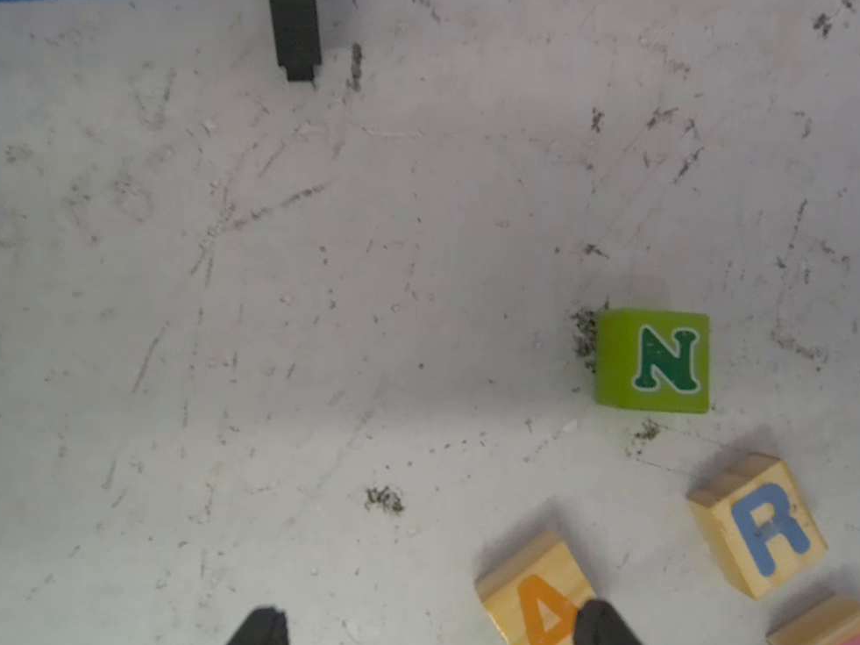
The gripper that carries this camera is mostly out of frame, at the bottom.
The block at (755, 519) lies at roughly 18.7 centimeters from the camera.
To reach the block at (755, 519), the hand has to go right.
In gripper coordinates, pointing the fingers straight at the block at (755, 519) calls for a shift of 10.3 centimeters right and 5.3 centimeters down.
